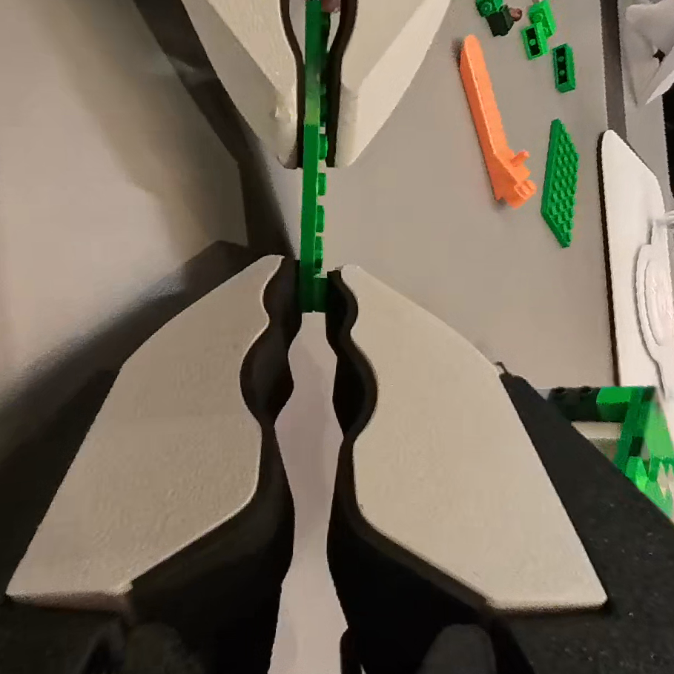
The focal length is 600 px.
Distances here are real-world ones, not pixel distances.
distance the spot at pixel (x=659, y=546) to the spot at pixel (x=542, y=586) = 0.6 inches
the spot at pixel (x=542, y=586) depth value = 2.6 inches
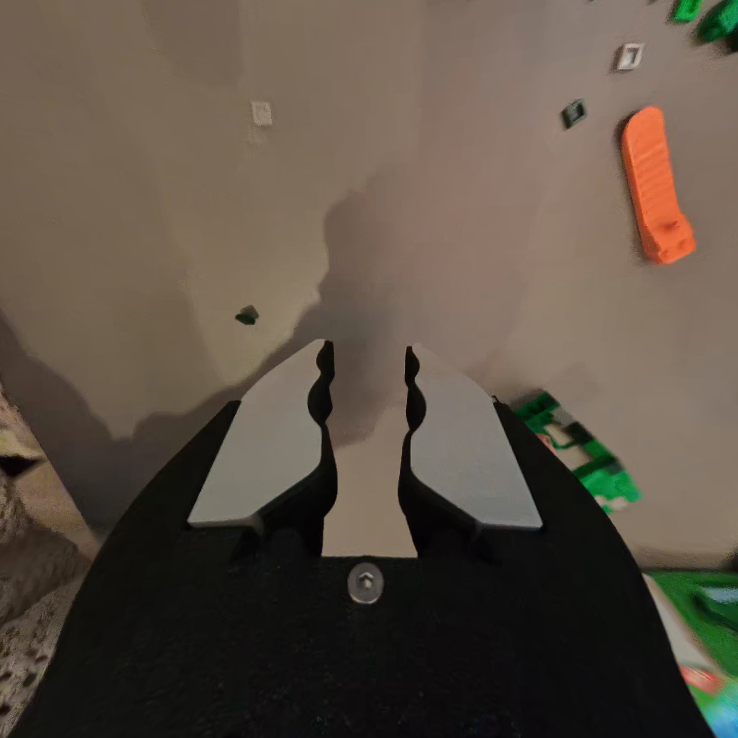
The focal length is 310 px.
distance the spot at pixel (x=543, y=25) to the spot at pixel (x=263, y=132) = 4.9 inches
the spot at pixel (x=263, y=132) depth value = 5.6 inches
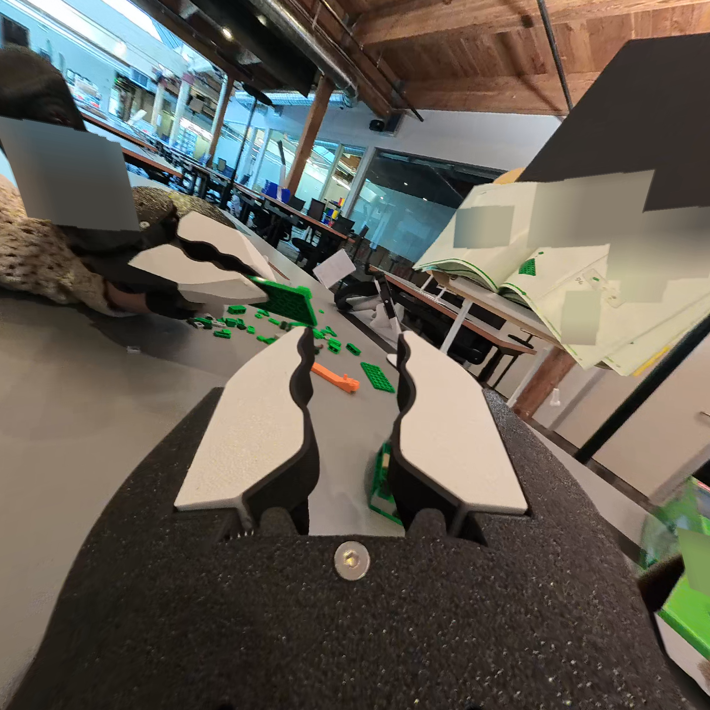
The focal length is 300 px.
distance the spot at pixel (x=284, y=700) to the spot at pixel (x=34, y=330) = 11.2 inches
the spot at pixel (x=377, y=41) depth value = 147.0 inches
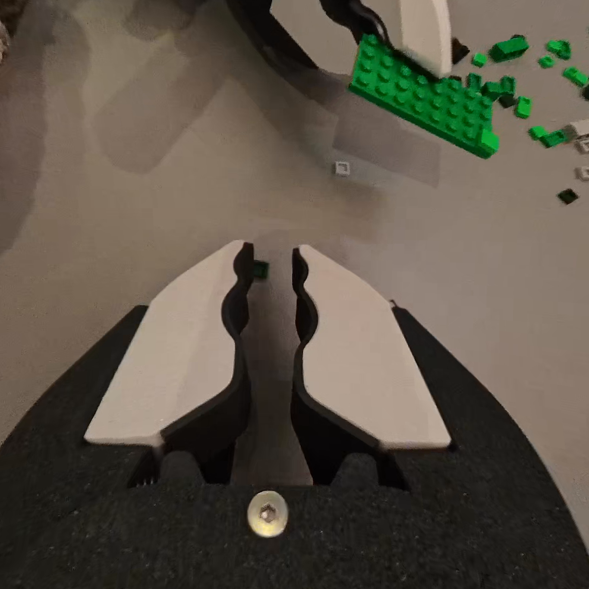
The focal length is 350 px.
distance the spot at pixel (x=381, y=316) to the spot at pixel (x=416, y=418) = 1.2 inches
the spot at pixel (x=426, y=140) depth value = 8.3 inches
